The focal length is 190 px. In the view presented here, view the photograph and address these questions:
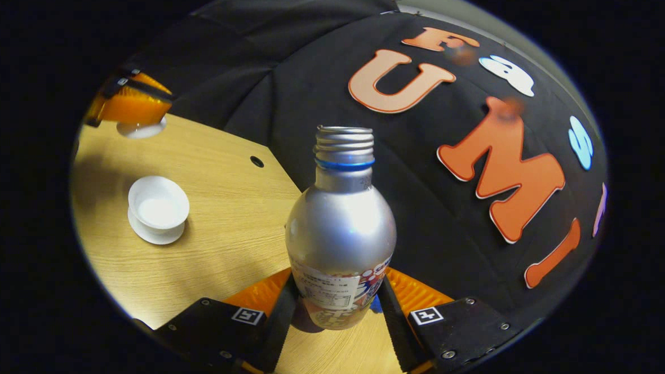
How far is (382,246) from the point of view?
0.075 metres

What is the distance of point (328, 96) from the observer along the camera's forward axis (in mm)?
482

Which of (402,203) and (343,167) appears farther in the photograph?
(402,203)

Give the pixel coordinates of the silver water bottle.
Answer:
[340,231]

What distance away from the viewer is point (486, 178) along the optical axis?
269 millimetres

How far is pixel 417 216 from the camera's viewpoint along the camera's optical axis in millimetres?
352

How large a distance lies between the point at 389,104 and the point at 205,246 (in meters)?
0.487

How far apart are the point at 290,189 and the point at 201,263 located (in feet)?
1.098

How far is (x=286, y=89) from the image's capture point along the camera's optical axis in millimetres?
517

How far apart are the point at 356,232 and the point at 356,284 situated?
3.2cm

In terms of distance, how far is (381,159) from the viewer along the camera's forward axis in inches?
15.67

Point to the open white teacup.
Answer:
[158, 204]

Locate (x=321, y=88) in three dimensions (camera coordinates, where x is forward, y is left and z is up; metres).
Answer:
(0.493, 0.037, 0.358)

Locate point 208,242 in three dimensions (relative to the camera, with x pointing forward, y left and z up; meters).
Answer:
(0.185, 0.164, -0.081)

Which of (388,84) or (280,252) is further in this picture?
(388,84)

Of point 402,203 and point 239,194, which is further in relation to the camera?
point 402,203

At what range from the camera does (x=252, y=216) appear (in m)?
0.289

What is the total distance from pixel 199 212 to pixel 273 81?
1.808ft

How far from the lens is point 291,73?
492mm
